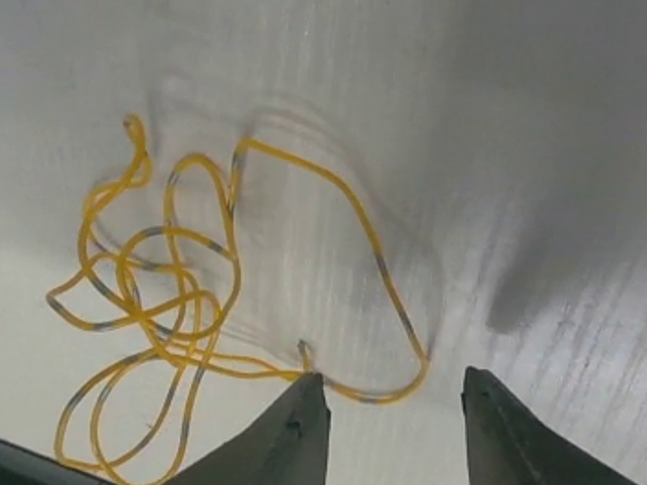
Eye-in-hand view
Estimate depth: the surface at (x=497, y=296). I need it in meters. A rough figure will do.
0.15 m
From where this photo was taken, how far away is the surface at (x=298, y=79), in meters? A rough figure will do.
0.14 m
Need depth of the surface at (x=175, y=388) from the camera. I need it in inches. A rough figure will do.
8 in
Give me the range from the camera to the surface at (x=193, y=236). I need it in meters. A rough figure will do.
0.17 m
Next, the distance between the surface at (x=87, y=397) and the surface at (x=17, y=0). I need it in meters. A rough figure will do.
0.12 m
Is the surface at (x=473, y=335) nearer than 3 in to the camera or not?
No
